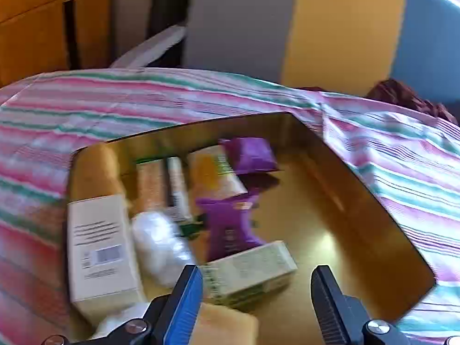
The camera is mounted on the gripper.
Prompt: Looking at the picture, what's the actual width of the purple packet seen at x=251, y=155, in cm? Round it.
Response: 5 centimetres

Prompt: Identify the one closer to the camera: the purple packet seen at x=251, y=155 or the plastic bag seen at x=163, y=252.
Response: the plastic bag

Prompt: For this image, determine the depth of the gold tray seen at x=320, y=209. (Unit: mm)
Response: 310 millimetres

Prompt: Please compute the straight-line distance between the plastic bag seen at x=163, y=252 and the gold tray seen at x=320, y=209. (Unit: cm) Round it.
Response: 17 centimetres

